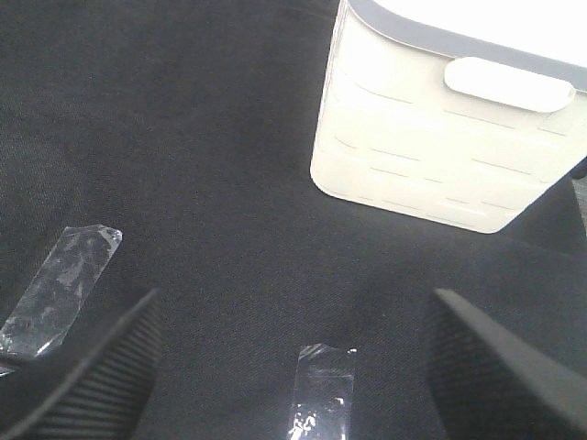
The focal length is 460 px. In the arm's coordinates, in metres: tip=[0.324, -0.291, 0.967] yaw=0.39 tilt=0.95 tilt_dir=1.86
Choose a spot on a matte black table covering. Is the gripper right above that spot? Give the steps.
Matte black table covering: at (203, 137)
Where the gripper would land: (235, 438)
Gap right in the image ≈ -0.051 m
Gap up in the image ≈ 0.281 m
Image right, in the arm's axes = (cos(yaw), sin(yaw)) = (cos(0.39), sin(0.39)) = (0.925, 0.380)
Image up, in the arm's axes = (-sin(yaw), cos(yaw)) = (-0.380, 0.925)
Move = gap right * image right + gap up * image up = -0.051 * (0.925, 0.380) + 0.281 * (-0.380, 0.925) = (-0.154, 0.241) m
New position = tip + move = (0.324, -0.291) + (-0.154, 0.241) = (0.170, -0.050) m
Distance to move = sqrt((-0.154)^2 + 0.241^2) = 0.286 m
Lined up (within 0.02 m)? 0.286 >= 0.02, so no
